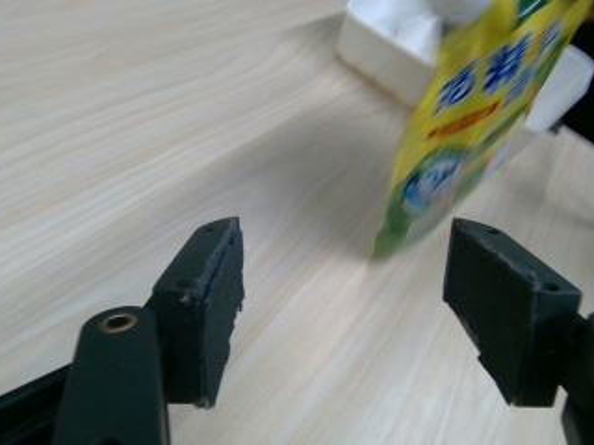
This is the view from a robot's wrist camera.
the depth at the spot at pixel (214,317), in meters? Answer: 0.078 m.
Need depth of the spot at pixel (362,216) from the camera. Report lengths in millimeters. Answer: 294 mm.
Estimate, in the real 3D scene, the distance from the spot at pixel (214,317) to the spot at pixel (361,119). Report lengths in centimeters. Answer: 32.6 cm.
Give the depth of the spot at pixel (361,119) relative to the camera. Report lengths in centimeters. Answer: 37.4 cm.
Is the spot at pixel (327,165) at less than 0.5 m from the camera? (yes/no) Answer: Yes.
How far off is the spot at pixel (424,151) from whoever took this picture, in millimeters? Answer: 192 mm.
